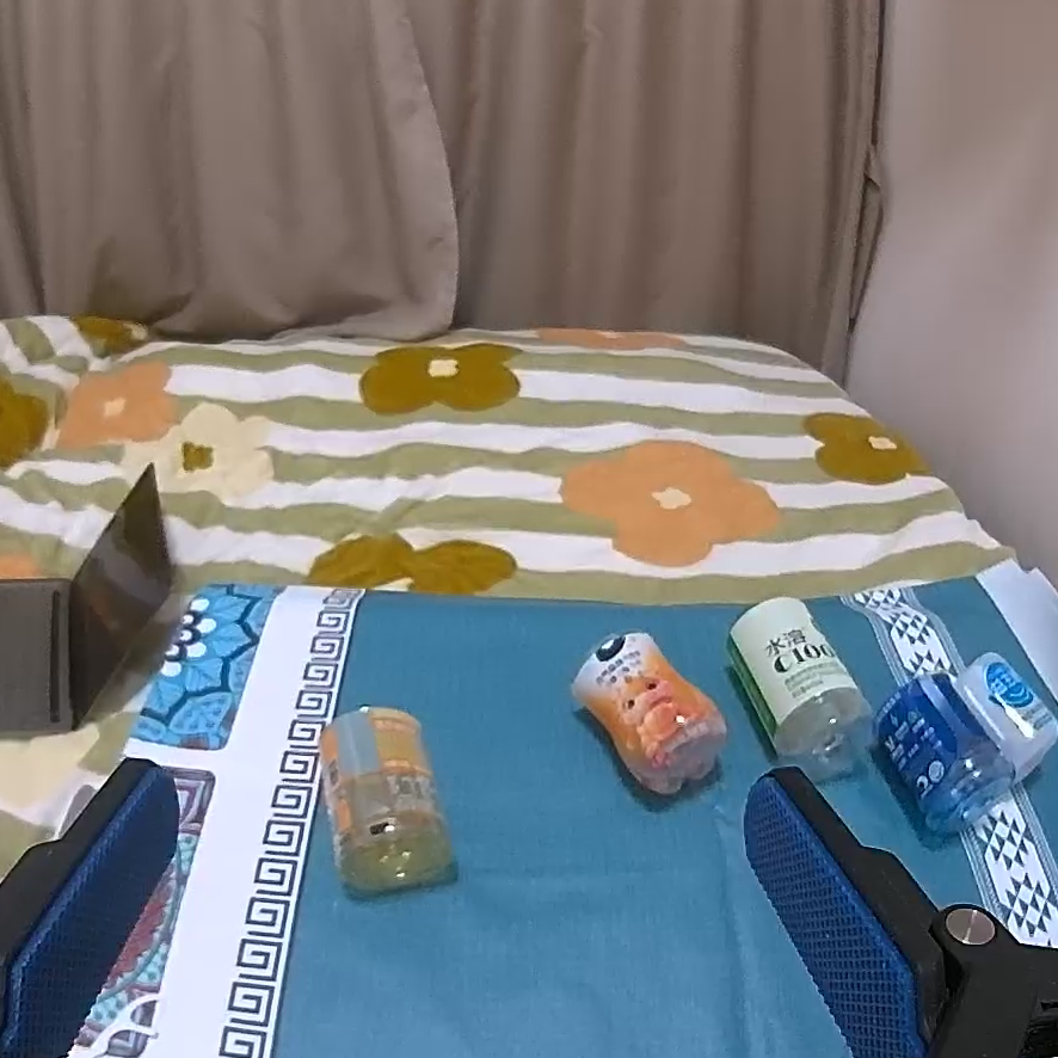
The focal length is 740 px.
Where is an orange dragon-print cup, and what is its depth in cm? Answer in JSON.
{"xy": [665, 731], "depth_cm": 37.2}
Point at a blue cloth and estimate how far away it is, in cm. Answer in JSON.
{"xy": [600, 1022], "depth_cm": 29.6}
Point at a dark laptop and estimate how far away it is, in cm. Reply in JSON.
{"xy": [8, 656], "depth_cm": 72.4}
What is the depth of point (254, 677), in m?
0.472
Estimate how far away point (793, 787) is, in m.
0.101
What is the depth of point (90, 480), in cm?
99.4
